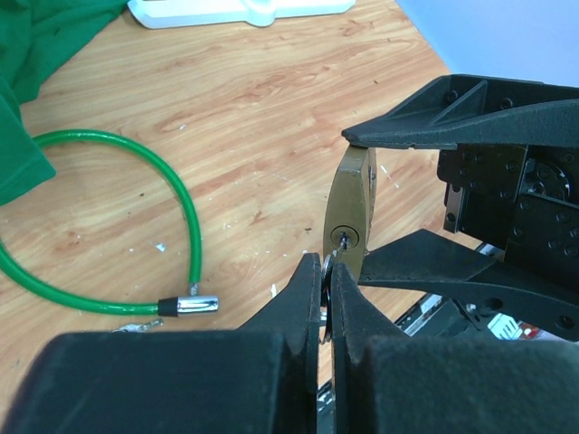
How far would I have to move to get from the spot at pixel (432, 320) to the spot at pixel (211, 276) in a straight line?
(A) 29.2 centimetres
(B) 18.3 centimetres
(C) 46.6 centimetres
A
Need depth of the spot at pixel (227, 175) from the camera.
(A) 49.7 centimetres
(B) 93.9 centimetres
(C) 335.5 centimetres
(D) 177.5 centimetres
A
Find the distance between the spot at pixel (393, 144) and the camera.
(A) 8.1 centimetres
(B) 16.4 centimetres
B
